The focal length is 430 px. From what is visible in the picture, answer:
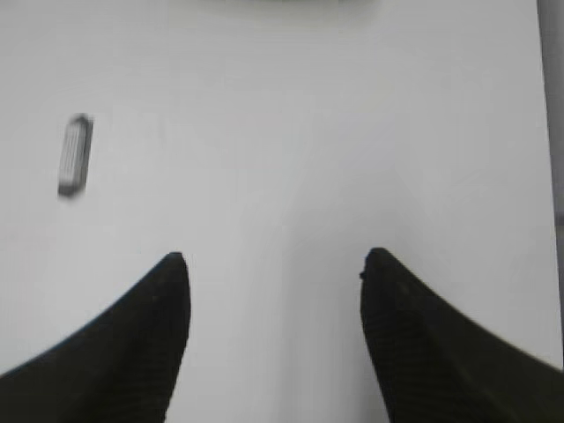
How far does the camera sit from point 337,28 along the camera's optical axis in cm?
34.1

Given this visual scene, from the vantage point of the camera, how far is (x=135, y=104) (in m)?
0.309

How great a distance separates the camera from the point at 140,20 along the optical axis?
12.55 inches

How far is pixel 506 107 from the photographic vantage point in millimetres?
352

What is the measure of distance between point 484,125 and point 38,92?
0.332 metres

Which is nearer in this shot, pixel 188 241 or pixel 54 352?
pixel 54 352

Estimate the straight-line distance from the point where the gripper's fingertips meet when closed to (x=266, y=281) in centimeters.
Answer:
18.7

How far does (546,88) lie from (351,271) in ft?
0.809

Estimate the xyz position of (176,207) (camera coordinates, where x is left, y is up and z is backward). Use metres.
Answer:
(0.075, -0.009, -0.303)

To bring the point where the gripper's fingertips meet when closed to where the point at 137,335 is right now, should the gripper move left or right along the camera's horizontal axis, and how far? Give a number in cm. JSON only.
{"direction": "left", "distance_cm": 2.6}

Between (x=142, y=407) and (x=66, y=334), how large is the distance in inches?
9.35

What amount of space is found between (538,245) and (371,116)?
0.538 ft

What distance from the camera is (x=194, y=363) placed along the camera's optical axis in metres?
0.292

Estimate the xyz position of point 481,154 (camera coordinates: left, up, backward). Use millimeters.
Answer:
(-155, 32, -342)

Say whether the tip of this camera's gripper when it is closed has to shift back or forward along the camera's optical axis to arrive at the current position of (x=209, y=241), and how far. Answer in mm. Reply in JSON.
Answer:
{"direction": "forward", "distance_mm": 182}

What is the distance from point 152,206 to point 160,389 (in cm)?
21.9

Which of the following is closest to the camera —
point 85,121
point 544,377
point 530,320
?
point 544,377

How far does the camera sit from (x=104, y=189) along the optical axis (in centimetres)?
29.8

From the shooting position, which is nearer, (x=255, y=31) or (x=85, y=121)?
(x=85, y=121)

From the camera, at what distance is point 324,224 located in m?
0.316

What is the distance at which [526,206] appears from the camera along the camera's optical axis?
13.43 inches

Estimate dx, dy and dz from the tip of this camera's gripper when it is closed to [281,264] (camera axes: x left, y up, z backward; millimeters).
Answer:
(1, -24, -187)

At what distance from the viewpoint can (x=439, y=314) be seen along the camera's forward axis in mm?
86

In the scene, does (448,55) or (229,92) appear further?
(448,55)

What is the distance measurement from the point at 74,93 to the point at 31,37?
0.166 feet

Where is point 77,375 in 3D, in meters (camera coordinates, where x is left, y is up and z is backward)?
(0.031, -0.027, -0.066)

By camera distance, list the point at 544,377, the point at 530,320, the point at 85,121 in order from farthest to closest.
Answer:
the point at 530,320, the point at 85,121, the point at 544,377
